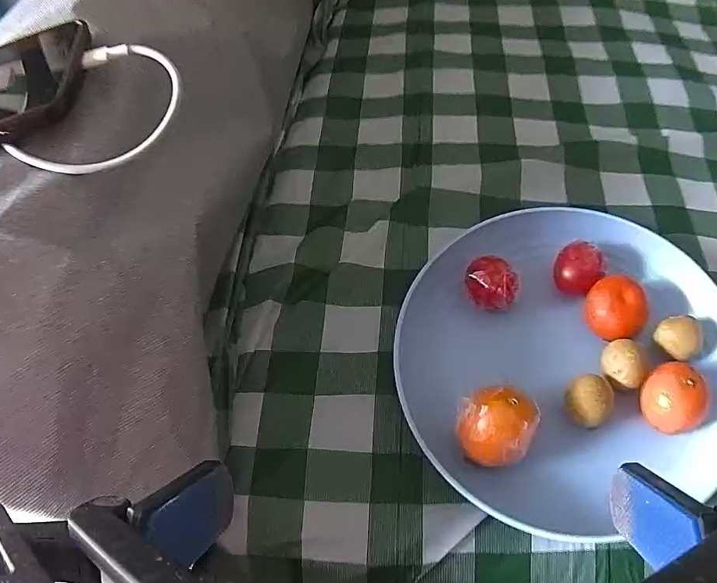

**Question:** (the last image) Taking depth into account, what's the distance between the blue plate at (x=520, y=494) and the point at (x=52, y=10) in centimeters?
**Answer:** A straight line from the blue plate at (x=520, y=494) to the point at (x=52, y=10) would be 36.4 centimeters long.

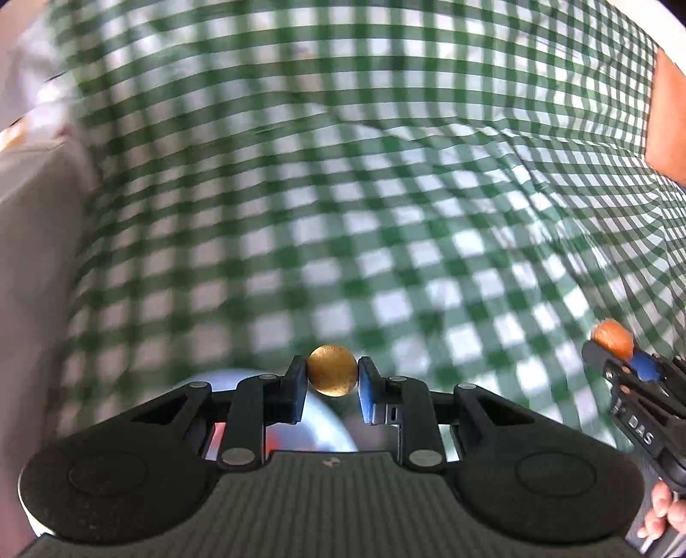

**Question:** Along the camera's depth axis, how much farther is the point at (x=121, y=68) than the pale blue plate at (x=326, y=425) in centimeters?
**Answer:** The distance from the camera to the point at (x=121, y=68) exceeds that to the pale blue plate at (x=326, y=425) by 9.2 centimeters.

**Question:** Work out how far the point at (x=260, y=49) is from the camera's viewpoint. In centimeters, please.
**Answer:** The point at (x=260, y=49) is at a depth of 36.6 centimeters.

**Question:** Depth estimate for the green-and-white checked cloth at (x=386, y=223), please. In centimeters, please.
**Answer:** The green-and-white checked cloth at (x=386, y=223) has a depth from the camera of 36.7 centimeters.

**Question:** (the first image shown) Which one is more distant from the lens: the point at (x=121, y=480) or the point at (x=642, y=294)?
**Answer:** Of the point at (x=121, y=480) and the point at (x=642, y=294), the one farther from the camera is the point at (x=642, y=294).

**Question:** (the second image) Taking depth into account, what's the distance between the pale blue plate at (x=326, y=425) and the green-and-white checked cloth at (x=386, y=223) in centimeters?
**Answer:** The pale blue plate at (x=326, y=425) and the green-and-white checked cloth at (x=386, y=223) sit about 23.8 centimeters from each other.

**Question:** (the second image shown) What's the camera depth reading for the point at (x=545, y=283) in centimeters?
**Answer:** The estimated depth of the point at (x=545, y=283) from the camera is 32.8 centimeters.

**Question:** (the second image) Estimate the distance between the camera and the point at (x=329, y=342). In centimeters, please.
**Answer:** The range from the camera to the point at (x=329, y=342) is 28.9 centimeters.

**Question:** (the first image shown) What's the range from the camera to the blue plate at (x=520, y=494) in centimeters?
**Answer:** The blue plate at (x=520, y=494) has a depth from the camera of 25.4 centimeters.

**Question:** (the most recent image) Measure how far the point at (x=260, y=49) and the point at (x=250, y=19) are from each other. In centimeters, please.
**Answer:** Going straight from the point at (x=260, y=49) to the point at (x=250, y=19) covers 5.3 centimeters.

